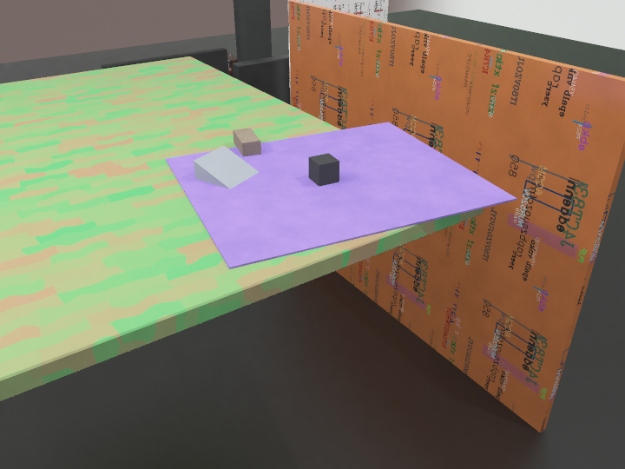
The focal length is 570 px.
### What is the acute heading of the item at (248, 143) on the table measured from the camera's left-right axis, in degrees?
70 deg.

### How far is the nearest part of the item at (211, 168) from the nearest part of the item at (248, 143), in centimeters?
3.7 centimeters.

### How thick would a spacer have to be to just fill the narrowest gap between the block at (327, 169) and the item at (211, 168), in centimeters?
8.5 centimeters.

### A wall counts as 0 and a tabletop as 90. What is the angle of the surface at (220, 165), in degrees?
66 deg.

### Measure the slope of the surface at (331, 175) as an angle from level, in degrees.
90 deg.

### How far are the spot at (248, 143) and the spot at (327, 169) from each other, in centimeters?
17.7 centimeters.

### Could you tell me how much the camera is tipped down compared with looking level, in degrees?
30 deg.

